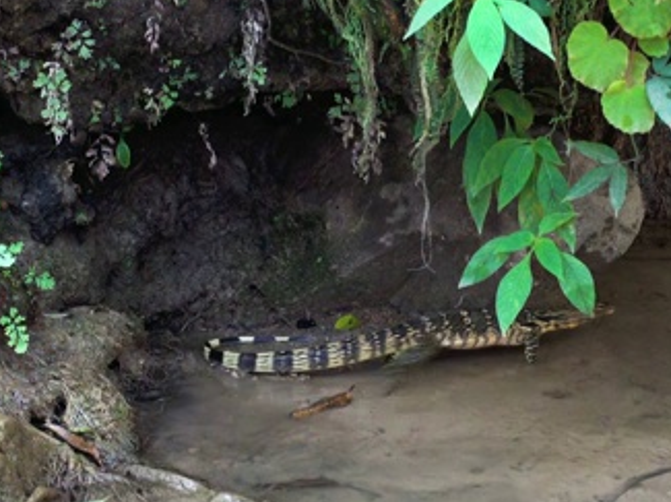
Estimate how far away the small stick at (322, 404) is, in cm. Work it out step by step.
Opposite edges: (291, 417), (354, 393)
Actual size ≈ 31.6 cm
Size in pixels = √((354 - 291)² + (417 - 393)²) = 67 px
Focal length ≈ 1150 px
Distance from the camera = focal length × actual size / size in pixels = 1150 × 31.6 / 67 = 542.4 cm
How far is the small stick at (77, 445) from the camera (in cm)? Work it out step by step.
Opposite edges: (45, 422), (104, 461)
Actual size ≈ 28.8 cm
Size in pixels = √((104 - 45)² + (461 - 422)²) = 71 px
Distance from the camera = focal length × actual size / size in pixels = 1150 × 28.8 / 71 = 466.5 cm
